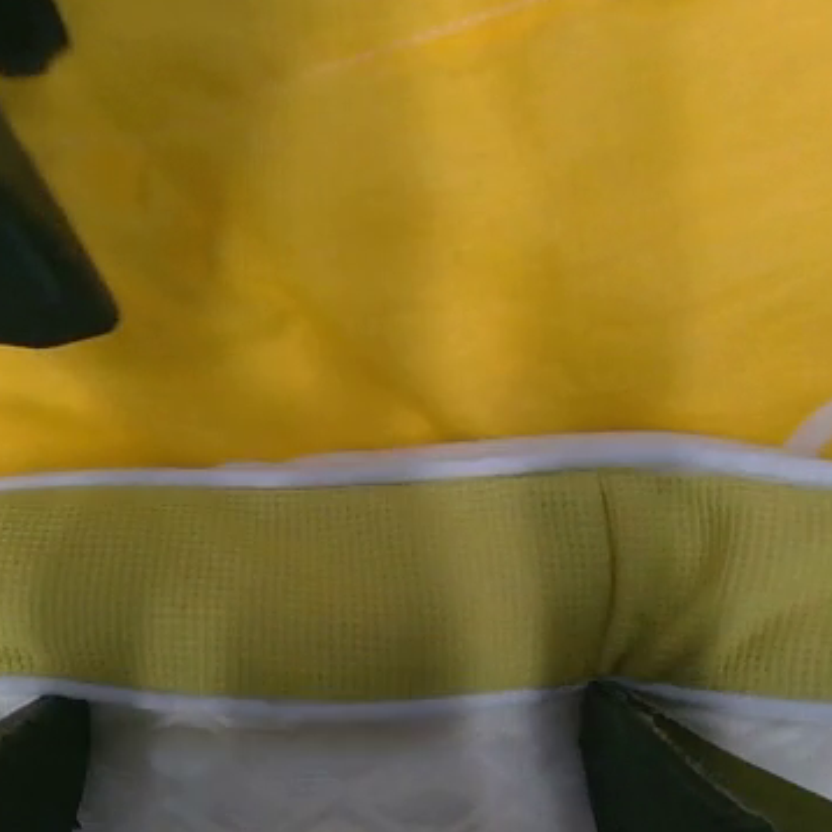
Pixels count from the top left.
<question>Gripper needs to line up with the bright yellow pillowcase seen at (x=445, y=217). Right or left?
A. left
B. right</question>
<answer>B.</answer>
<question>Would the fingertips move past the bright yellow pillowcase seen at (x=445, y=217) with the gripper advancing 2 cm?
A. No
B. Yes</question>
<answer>A.</answer>
